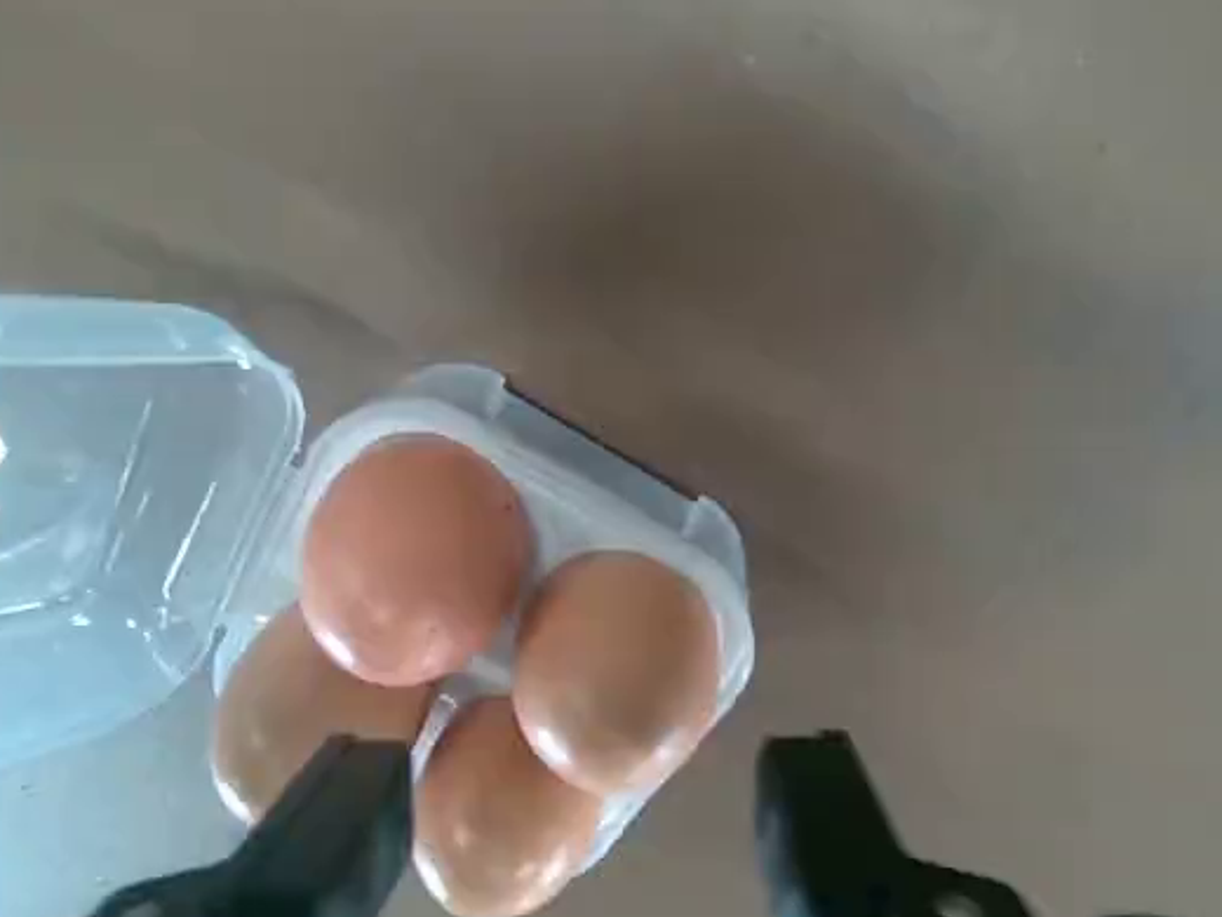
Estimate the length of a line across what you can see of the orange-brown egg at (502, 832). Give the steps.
True size ≈ 4.1 cm
Edge pixels: (432, 755), (557, 893)
Size in the image = √((557 − 432)² + (893 − 755)²) = 186 px
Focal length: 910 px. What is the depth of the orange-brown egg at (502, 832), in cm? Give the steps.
Depth = focal length × true size / size in the image = 910 × 4.1 / 186 = 20.1 cm
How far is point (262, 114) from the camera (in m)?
0.188
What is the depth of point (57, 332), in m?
0.141
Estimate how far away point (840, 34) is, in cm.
17.1
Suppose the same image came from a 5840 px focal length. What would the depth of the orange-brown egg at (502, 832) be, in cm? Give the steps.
Depth = focal length × true size / size in the image = 5840 × 4.1 / 186 = 128.7 cm
